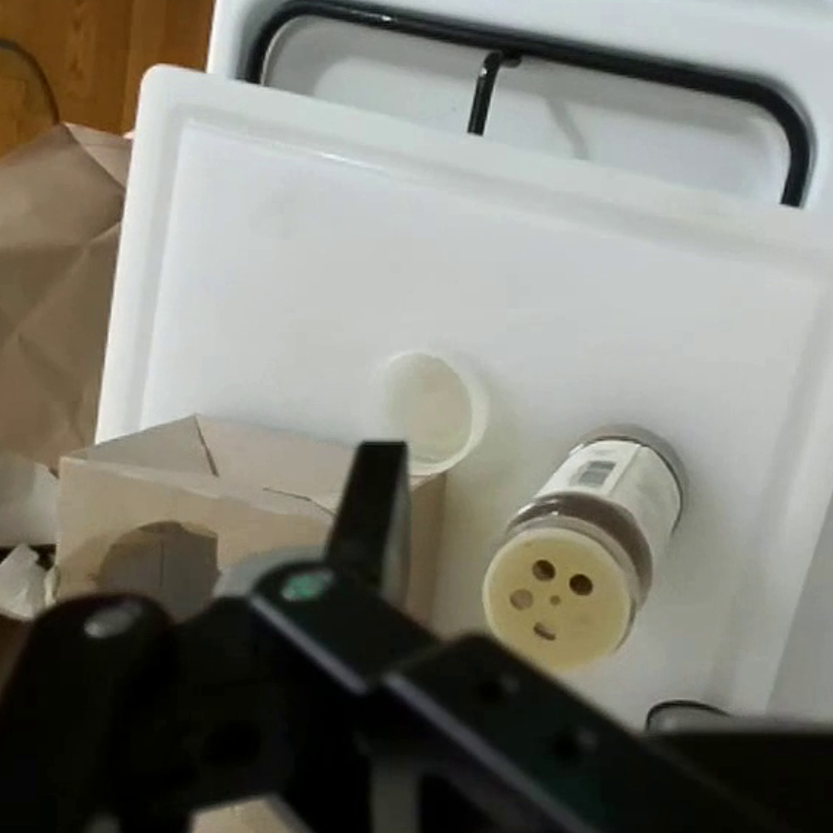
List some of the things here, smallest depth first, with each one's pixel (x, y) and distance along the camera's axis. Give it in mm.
1. brown cardboard box: [157, 511]; 348 mm
2. white plastic cap: [431, 401]; 389 mm

